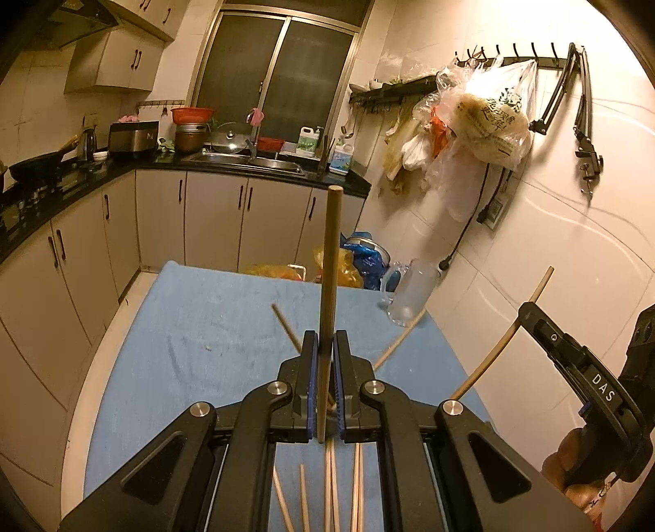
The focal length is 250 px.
Input: Check whether the surface at 480,108 lies at a greater depth than the surface at 506,272.
Output: No
Input: Camera distance of the surface at 204,305 (centimetres)? Number only.
Output: 46.1
Input: From this vantage point, how far off is the surface at 530,182 (centimetres)? Number only.
Output: 46.2
Input: Is the surface at 374,445 out past 20 centimeters from the camera?
Output: Yes
Input: How far is the surface at 530,182 away from the surface at 382,173 (centimetres)? Number only.
Output: 90.7
Input: Camera distance of the surface at 382,173 (centimetres)? Number only.
Output: 128.6
Input: how far away is the surface at 245,185 from the camera in this shot
Give it in centimetres. Number only.
Output: 128.8
